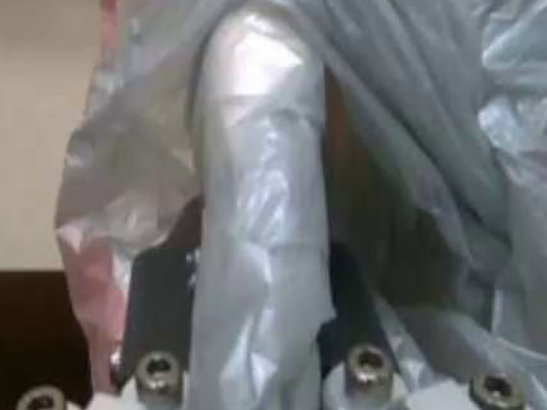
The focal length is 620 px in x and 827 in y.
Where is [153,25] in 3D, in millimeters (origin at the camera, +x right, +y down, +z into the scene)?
(-27, -30, 136)

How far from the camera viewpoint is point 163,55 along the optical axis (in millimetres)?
129

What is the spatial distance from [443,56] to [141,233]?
0.247 feet

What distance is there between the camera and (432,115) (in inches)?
5.26

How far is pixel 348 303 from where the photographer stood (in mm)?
115

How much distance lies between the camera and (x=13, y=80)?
13.54 inches

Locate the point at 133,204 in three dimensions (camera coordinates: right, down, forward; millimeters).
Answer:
(-35, 0, 152)

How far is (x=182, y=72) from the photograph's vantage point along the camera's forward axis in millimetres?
128

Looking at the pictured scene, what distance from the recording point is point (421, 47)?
5.07 inches

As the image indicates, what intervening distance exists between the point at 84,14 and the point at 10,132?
6.9 centimetres

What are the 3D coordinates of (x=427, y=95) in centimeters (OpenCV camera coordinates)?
(3.1, -1.7, 13.2)

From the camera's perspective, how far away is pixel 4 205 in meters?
0.360

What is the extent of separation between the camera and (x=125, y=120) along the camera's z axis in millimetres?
145

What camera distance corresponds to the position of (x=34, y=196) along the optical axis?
1.199 feet
